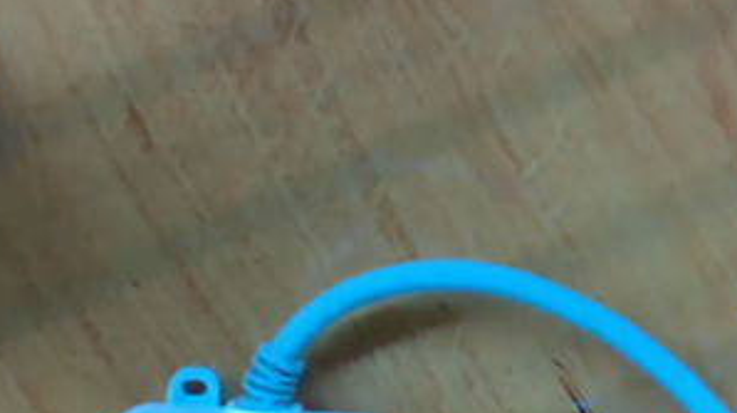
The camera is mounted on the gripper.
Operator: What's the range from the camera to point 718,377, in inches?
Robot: 10.8
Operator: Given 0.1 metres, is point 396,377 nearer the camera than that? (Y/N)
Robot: N
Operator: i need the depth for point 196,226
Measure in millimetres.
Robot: 276
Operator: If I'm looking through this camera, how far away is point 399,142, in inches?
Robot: 10.8
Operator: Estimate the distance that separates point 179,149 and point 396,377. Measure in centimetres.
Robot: 7.8
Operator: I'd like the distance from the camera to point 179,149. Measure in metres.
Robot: 0.275
